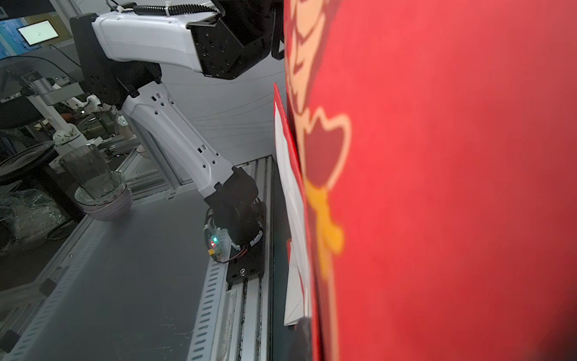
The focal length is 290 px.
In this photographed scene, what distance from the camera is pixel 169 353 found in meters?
0.484

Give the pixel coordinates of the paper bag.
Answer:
(492,142)

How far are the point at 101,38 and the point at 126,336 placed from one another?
0.449m

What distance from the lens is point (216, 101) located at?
79.8cm

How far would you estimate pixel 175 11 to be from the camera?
1.225 ft

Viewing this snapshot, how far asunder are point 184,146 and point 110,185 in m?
0.448

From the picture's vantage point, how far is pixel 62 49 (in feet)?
2.687

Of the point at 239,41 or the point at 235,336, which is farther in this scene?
the point at 235,336

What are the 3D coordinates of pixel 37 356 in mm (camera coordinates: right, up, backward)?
(-441, -289, -566)

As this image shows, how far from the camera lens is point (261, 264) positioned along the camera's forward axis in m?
0.551

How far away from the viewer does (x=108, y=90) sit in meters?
0.438

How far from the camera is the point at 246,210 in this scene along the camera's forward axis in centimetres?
54.9

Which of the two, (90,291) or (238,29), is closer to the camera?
(238,29)

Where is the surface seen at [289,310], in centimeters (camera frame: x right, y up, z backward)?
(0.5, -18.3, -44.7)

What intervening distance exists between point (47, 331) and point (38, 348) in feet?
0.098

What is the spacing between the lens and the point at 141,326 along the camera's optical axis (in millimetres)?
543

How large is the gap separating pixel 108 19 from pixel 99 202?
0.533 meters
